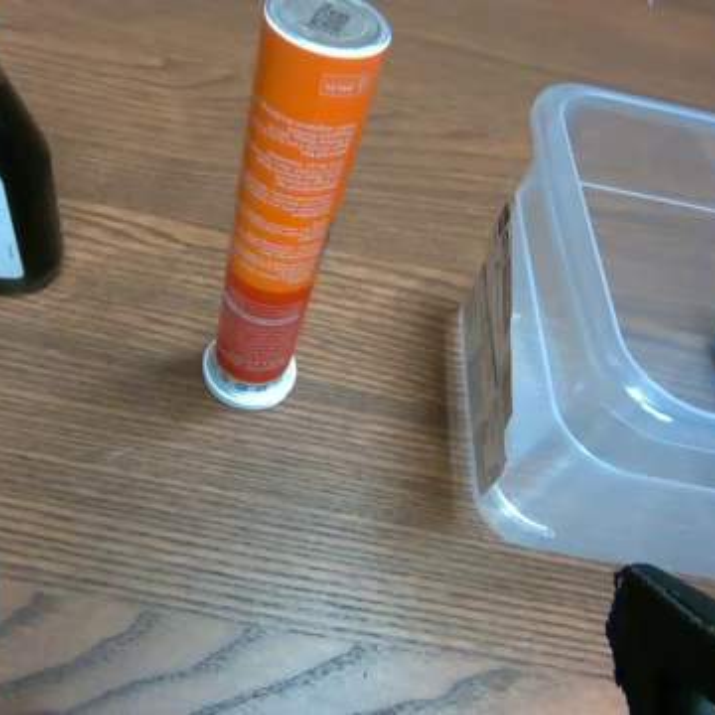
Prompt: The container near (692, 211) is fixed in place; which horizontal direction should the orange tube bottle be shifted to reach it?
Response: right

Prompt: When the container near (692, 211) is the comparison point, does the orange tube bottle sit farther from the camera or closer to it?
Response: closer

